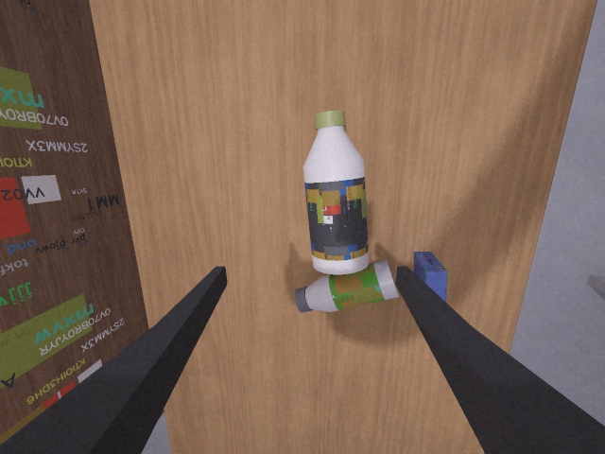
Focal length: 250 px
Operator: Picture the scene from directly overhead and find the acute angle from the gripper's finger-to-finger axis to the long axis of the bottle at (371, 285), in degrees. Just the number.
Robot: 21
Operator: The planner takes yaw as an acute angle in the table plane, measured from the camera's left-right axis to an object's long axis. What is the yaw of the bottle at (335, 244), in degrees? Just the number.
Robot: 84
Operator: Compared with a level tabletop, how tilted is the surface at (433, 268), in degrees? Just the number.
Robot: 88
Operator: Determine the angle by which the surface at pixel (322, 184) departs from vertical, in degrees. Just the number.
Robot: 74
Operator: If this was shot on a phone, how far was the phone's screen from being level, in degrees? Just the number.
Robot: 19
